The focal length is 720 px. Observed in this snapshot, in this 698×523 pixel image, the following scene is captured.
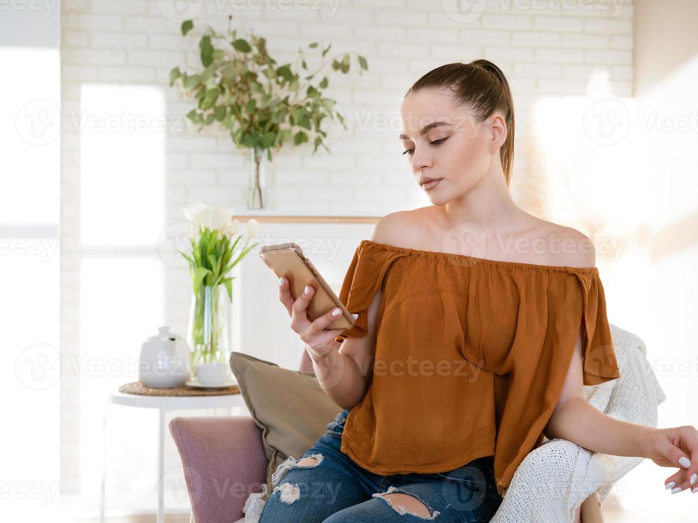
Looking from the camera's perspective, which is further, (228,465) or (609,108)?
(609,108)

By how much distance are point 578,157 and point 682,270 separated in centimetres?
78

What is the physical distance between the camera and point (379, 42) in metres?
3.70

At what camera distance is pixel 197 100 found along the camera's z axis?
11.6 ft

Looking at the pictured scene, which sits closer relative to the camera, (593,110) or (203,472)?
(203,472)

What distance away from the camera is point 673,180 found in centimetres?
352

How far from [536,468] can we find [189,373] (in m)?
1.54

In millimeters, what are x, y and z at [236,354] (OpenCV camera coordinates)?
(-295, 242, 1896)

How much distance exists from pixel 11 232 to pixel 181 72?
3.62 ft

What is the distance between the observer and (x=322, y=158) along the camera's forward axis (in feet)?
12.0

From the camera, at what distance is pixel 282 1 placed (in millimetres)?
3616

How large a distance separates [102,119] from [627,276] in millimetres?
2740

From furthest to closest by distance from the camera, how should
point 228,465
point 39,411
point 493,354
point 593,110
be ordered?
point 593,110, point 39,411, point 228,465, point 493,354

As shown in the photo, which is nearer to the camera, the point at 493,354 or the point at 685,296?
the point at 493,354

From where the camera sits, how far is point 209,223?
100 inches

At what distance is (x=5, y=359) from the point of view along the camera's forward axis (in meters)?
3.14

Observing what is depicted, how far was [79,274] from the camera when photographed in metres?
3.52

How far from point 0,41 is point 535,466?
2.97 m

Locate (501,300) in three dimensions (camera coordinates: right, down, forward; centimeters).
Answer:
(30, 8, 140)

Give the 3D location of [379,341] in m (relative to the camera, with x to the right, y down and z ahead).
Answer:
(0.06, 0.16, 1.43)

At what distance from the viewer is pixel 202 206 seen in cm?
255

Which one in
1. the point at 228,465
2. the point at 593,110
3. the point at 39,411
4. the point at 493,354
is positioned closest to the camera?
the point at 493,354

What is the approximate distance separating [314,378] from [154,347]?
29.9 inches
